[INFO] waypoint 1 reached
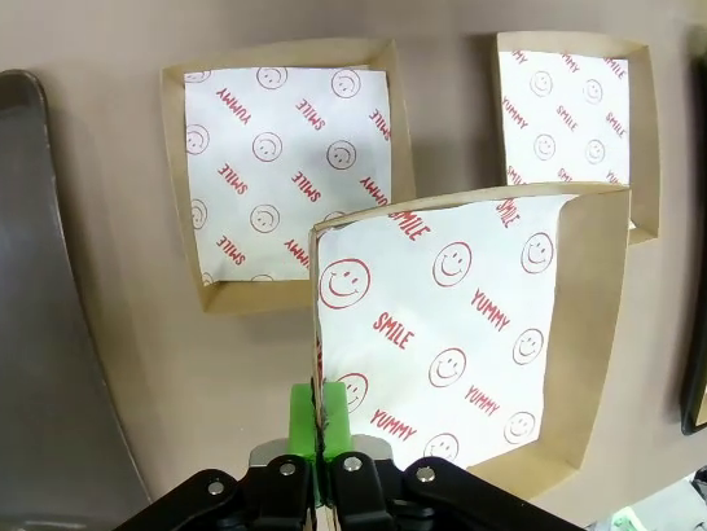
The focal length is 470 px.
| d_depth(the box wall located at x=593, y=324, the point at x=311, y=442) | 62 mm |
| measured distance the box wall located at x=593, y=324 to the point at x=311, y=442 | 129 mm |
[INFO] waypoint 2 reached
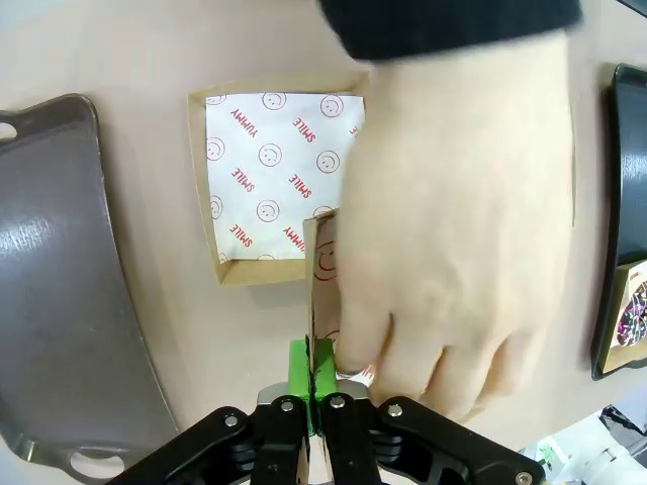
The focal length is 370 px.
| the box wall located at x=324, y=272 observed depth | 139 mm |
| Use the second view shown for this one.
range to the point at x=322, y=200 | 287 mm |
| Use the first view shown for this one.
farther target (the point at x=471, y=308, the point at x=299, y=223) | the point at x=299, y=223 |
